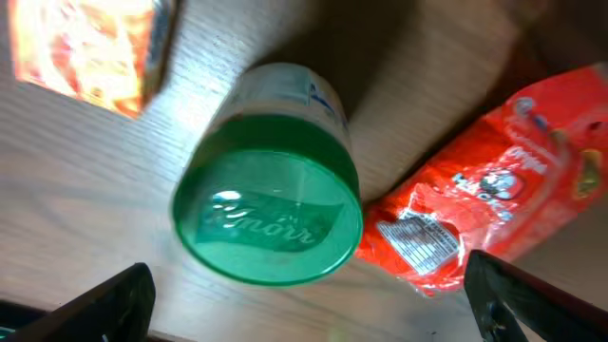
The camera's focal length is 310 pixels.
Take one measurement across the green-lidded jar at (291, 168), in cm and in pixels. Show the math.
Real span: about 9.4 cm
Endpoints: (234, 278), (332, 90)
Span in pixels = sqrt((332 - 234)^2 + (278 - 90)^2) = 212 px
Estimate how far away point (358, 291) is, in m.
0.27
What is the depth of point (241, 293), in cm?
27.4
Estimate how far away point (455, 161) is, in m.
0.16
